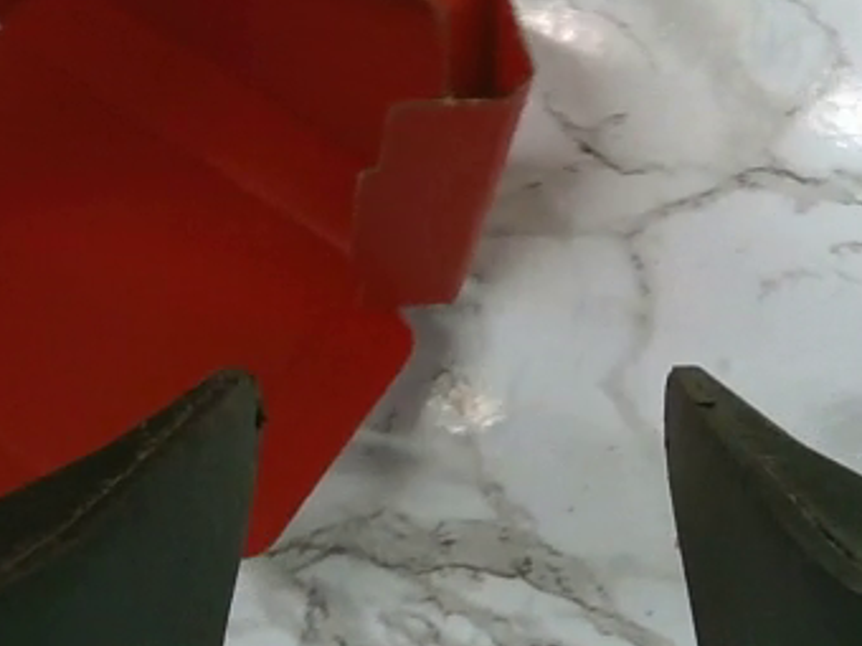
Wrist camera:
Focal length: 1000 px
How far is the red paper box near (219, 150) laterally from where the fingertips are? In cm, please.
Left by 6.0cm.

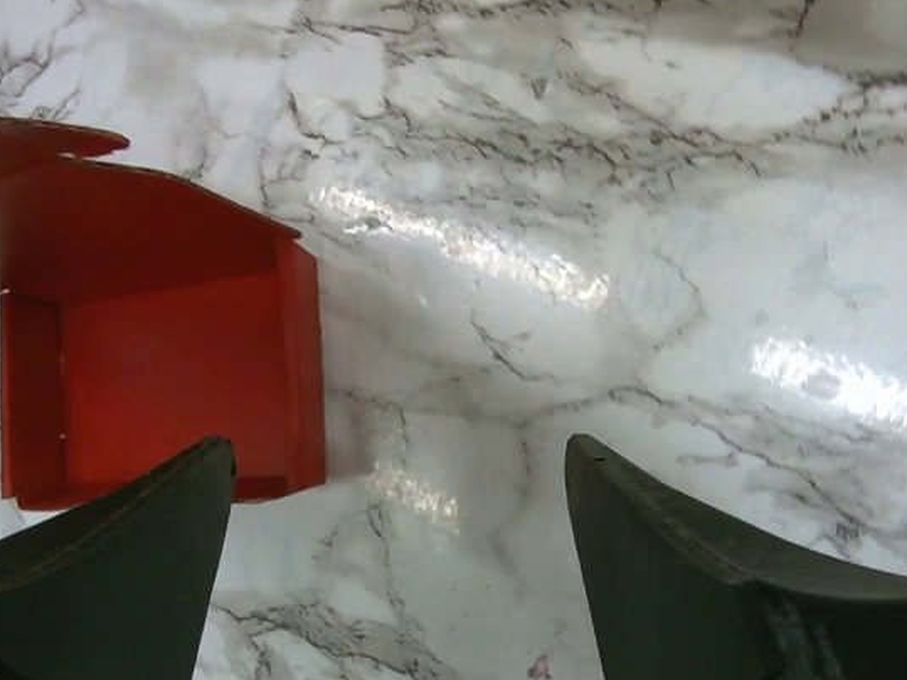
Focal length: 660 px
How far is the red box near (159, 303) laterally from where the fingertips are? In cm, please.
Left by 9.7cm.

